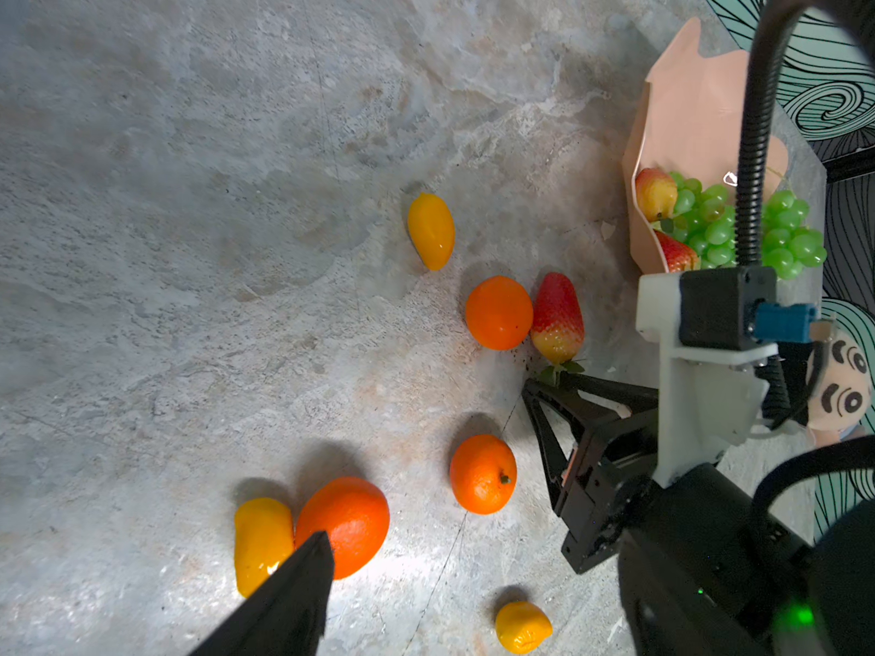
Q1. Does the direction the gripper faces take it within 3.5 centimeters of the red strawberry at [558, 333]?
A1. No

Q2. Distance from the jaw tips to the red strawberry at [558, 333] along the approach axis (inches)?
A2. 6.0 inches

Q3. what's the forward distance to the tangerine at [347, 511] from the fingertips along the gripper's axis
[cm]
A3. 5.3 centimeters

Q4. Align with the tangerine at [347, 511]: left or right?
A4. Left

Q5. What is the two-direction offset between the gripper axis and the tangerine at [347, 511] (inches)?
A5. Left: 2.3 inches and down: 2.1 inches

